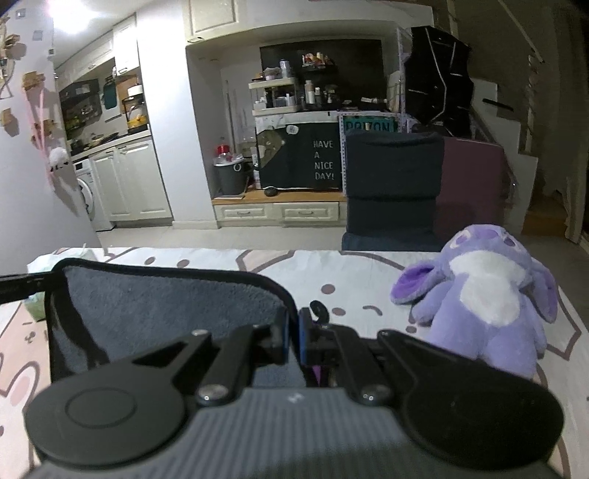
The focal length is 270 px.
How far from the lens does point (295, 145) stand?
1.845 metres

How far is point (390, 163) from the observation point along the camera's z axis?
917 mm

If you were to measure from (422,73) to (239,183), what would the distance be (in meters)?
1.553

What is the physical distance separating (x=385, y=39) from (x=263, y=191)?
1551 millimetres

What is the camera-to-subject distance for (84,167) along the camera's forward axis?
2.091 meters

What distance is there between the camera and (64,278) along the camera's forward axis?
7.77 inches

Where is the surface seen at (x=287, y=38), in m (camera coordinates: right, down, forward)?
(-0.056, -1.600, 1.618)

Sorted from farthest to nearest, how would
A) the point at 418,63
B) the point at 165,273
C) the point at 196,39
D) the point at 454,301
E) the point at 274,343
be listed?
the point at 196,39
the point at 418,63
the point at 454,301
the point at 165,273
the point at 274,343

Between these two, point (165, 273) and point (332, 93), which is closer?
point (165, 273)

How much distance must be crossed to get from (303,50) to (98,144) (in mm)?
2124

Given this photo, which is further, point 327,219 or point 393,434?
point 327,219

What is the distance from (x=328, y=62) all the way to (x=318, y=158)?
2.312 feet

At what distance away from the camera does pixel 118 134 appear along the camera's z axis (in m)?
2.197

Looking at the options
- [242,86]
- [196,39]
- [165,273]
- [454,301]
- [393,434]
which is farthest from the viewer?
[242,86]

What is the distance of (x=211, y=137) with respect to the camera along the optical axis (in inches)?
77.99

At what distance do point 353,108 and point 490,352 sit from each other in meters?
1.893

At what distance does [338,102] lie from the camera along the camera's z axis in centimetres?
172.4

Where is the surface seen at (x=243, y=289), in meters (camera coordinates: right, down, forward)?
(-0.031, 0.024, 0.163)

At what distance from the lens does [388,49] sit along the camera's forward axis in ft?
5.023

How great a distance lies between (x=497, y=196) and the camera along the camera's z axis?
1.427 metres

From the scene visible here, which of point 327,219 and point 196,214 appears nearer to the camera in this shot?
point 327,219

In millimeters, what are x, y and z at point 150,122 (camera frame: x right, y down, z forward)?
(-1144, -1007, 1787)

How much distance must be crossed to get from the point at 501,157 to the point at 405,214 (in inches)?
39.88
